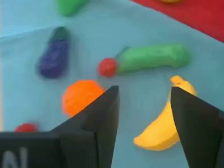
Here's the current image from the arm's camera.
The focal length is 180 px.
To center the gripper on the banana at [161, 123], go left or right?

Right, I think.

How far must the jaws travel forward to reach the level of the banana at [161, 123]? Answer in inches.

2.7 in or so.

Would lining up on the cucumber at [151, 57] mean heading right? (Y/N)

Y

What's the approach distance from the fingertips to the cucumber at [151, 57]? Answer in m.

Around 0.114 m forward.

